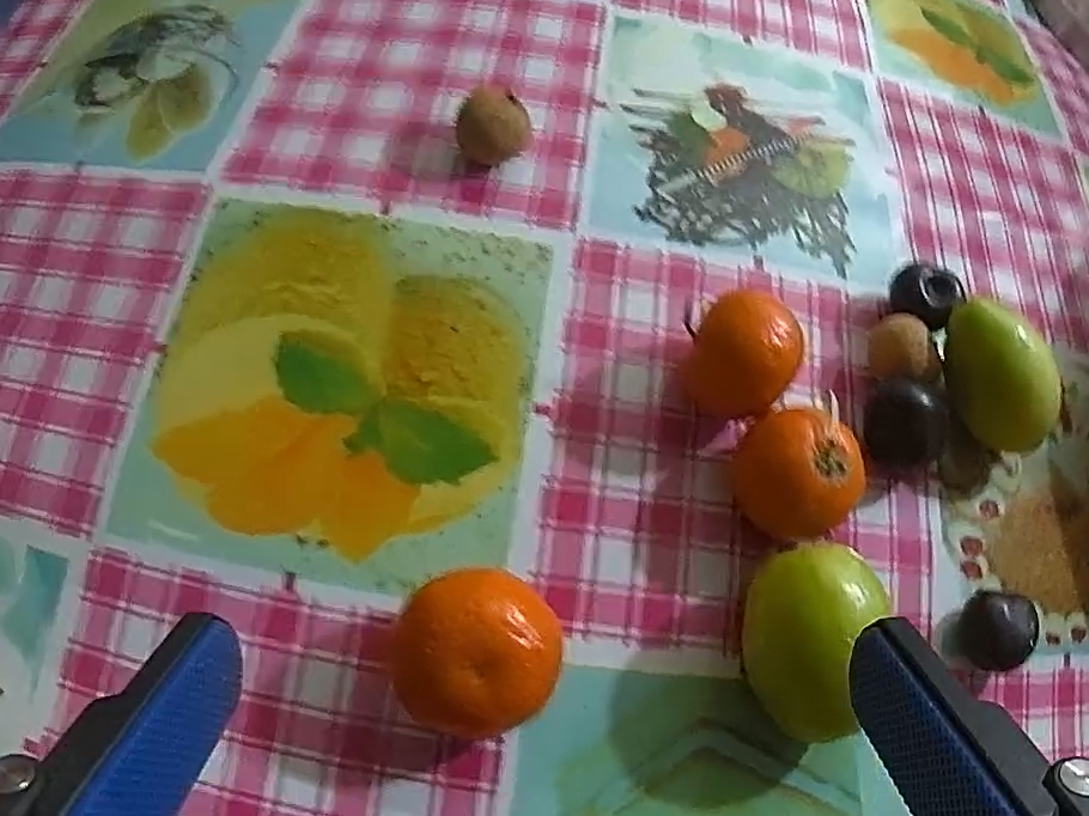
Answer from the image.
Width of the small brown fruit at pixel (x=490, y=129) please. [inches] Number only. 1.0
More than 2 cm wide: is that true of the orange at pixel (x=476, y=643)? Yes
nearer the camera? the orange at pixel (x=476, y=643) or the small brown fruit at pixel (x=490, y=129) orange
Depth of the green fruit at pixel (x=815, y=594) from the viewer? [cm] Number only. 15.9
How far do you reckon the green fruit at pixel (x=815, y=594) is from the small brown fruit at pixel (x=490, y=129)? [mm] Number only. 165
